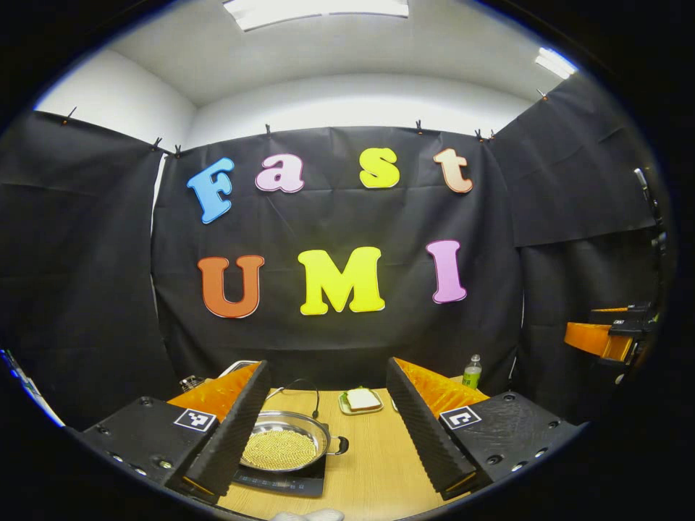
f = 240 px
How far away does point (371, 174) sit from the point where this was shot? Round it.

0.99 metres from the camera.

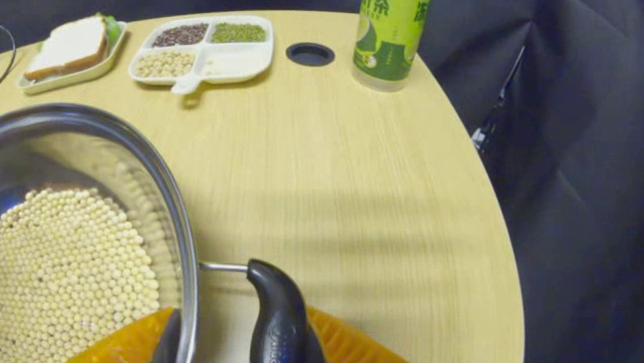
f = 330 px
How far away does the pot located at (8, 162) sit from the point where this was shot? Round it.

0.16 metres from the camera.

